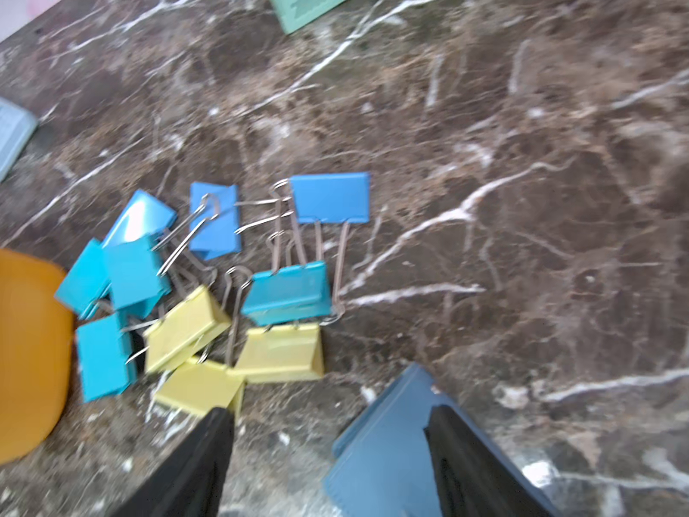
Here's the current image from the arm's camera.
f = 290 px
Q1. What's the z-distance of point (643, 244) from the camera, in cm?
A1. 17.0 centimetres

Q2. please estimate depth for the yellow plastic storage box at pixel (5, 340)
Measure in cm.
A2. 17.8 centimetres

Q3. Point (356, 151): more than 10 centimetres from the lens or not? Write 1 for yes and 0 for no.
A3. 1

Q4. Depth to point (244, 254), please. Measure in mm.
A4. 217 millimetres

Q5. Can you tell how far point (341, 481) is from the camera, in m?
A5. 0.152 metres

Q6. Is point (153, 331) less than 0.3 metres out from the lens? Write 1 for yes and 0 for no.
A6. 1

